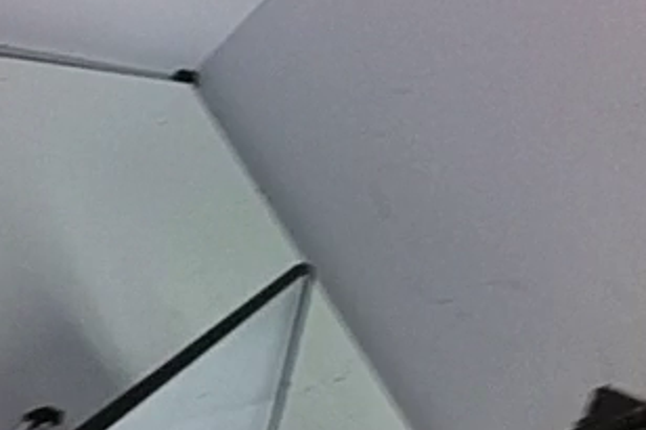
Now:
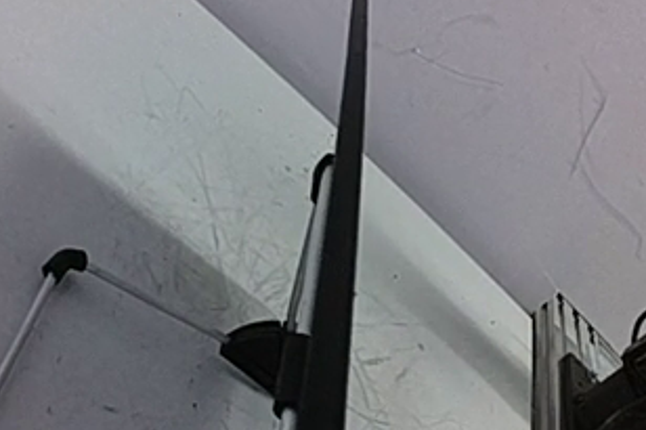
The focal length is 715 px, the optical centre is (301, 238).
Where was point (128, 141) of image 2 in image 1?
[143, 332]
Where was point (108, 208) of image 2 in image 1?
[99, 382]
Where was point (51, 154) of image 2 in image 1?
[71, 328]
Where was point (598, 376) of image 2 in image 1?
out of view
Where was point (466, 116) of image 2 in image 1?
[481, 371]
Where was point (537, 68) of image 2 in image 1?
[555, 340]
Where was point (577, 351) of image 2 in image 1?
out of view
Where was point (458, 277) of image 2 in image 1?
out of view
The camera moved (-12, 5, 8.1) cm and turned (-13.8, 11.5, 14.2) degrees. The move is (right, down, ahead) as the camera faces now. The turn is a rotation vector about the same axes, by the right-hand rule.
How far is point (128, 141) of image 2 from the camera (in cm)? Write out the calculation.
Match in image 1: (143, 332)
Lens distortion: small
Corrected for the turn = (143, 332) rotated by (13.8, -11.5, -14.2) degrees = (-5, 217)
Parallax in x = -5 - 128 = -133 px
Pixels from centre = -5 - 301 = -306 px
Depth = (focal length * move right - pixels from centre * move ahead) / parallax = (715 * (-12) - (-306) * 8.1) / (-133) = (-8580 - (-2478.6)) / (-133) = -6101.4 / (-133) = 45.9 cm
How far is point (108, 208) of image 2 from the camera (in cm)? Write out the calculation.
Match in image 1: (99, 382)
Lens distortion: too large to triangulate
Estimated depth ≈ 40.2 cm
